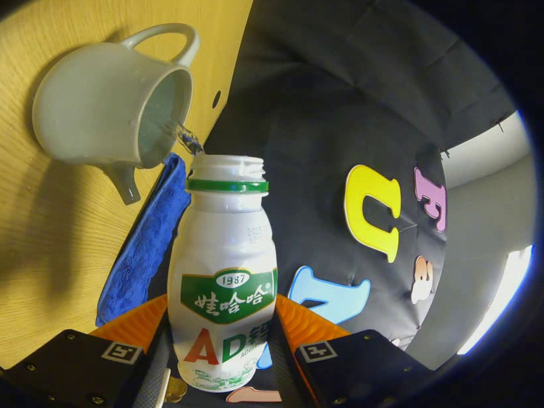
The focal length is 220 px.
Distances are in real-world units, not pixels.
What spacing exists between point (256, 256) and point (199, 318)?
0.041 metres

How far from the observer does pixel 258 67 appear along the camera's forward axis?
550mm

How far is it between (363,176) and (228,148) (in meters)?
0.440

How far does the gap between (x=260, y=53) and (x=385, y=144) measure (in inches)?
23.10

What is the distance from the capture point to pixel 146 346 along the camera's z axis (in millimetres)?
57

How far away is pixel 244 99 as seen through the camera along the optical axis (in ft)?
1.922

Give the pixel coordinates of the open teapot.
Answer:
[105, 108]

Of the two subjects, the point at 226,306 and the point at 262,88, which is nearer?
the point at 226,306

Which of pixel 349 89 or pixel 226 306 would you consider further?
pixel 349 89

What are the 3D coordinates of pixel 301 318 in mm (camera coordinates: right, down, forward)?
(20, 69, 98)

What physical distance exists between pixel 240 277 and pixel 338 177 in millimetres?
599

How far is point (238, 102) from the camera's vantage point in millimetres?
587

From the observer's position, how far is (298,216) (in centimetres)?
53.5

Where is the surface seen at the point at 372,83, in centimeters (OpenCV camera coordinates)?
(43.2, -51.4, 62.5)

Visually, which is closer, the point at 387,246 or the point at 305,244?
the point at 305,244

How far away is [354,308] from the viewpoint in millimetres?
513

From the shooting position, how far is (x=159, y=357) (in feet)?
0.196

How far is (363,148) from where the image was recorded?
0.693m
